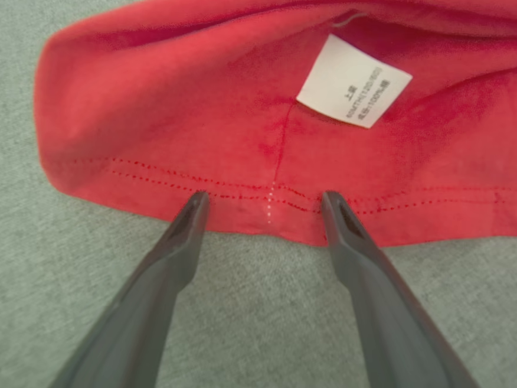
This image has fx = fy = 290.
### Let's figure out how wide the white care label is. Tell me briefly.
Approximately 2.9 centimetres.

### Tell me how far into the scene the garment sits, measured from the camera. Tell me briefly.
It's roughly 9.6 centimetres from the lens.

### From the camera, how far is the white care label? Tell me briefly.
Close to 9.6 centimetres.

